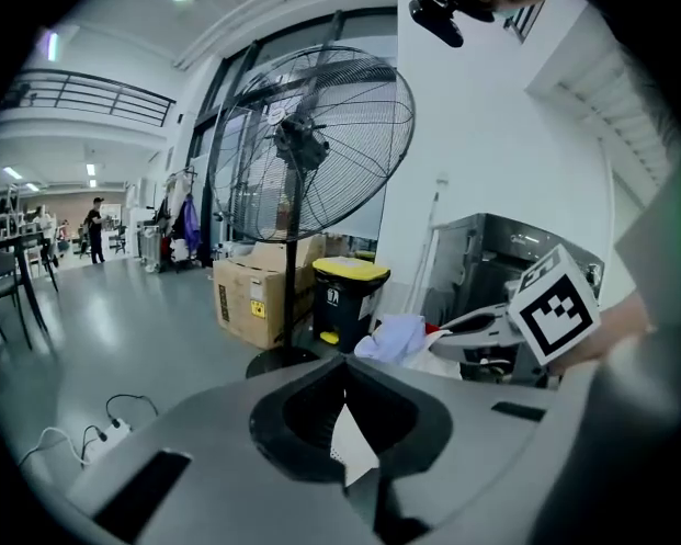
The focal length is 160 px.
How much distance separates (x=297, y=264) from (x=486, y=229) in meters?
1.017

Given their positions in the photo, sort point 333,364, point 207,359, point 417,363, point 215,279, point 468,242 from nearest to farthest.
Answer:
point 333,364 → point 417,363 → point 468,242 → point 207,359 → point 215,279

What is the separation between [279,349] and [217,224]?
228.6 cm

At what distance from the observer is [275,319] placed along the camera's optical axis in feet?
2.928

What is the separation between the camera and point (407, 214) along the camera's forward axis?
3.408 feet

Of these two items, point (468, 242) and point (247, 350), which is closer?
point (468, 242)

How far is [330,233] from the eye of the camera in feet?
5.337

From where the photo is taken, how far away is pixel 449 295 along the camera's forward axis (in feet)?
1.624

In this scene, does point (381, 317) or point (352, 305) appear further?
point (381, 317)

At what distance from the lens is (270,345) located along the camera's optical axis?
883mm

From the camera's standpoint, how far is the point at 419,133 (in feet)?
2.948

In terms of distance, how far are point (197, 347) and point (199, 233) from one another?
2.077 metres

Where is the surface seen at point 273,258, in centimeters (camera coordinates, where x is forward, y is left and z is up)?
(115.9, 49.0, 10.5)

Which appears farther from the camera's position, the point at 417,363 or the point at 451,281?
the point at 451,281

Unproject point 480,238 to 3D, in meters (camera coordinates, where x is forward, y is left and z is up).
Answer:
(0.339, -0.355, 0.087)

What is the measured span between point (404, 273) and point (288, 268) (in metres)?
0.810

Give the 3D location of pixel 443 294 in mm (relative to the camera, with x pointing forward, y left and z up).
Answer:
(556, -386, -82)

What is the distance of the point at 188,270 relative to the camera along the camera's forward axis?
2.006 metres

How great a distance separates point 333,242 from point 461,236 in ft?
4.298

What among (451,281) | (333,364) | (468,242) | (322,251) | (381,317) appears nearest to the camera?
(333,364)

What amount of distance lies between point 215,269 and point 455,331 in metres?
1.176

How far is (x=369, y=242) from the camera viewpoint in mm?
1574

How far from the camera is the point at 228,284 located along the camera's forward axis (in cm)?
86.6
